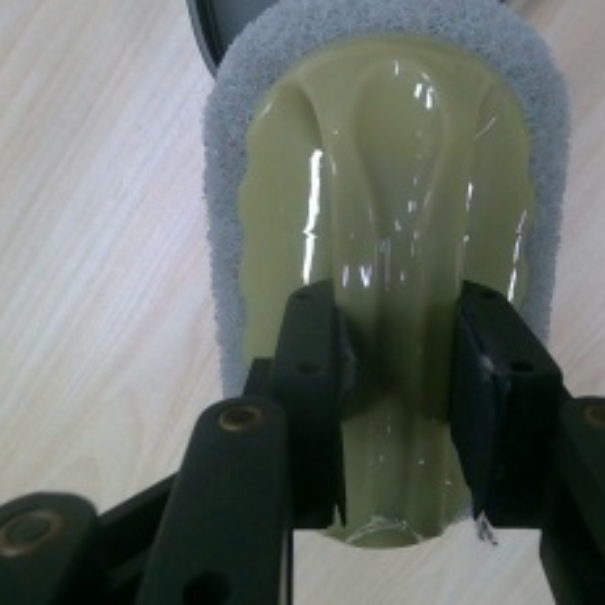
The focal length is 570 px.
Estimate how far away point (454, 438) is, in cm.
9.5
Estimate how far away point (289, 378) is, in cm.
7.3
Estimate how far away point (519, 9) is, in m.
0.231
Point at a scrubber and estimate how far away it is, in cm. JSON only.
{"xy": [386, 134], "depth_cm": 9.2}
